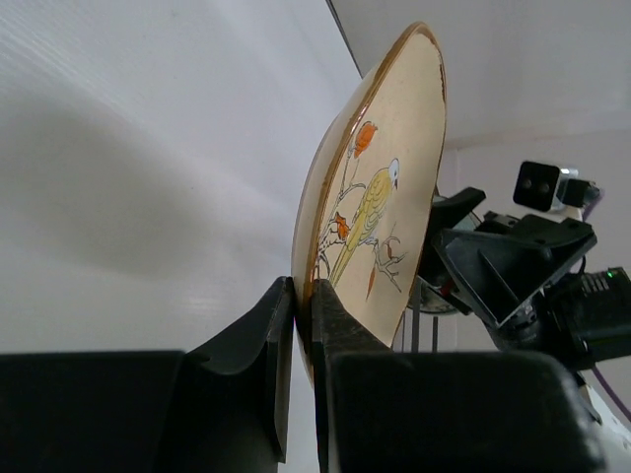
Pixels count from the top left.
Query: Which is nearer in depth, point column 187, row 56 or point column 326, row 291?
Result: point column 326, row 291
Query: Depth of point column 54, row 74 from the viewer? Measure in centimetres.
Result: 18.9
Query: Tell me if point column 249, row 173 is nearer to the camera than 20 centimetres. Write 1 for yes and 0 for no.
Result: 0
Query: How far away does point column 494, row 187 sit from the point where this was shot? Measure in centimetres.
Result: 93.2
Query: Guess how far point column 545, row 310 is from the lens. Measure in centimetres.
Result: 32.7
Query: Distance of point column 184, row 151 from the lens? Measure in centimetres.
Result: 27.4
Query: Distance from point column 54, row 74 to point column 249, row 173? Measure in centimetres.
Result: 17.8
